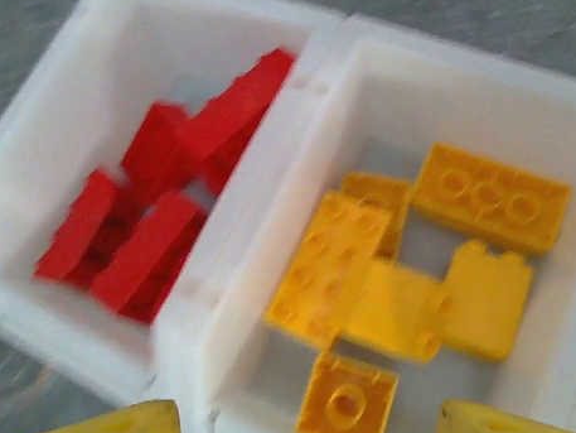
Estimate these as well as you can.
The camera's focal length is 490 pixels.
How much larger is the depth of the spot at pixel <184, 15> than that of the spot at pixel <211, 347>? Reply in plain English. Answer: Approximately 0.063 m.
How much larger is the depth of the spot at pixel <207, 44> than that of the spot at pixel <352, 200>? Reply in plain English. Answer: Approximately 0.035 m.
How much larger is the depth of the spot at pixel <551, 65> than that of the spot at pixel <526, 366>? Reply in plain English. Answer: Approximately 0.096 m.
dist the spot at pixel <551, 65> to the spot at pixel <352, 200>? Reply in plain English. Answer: It comes to 0.143 m.
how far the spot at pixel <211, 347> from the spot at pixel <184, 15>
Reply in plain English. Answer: I get 0.155 m.
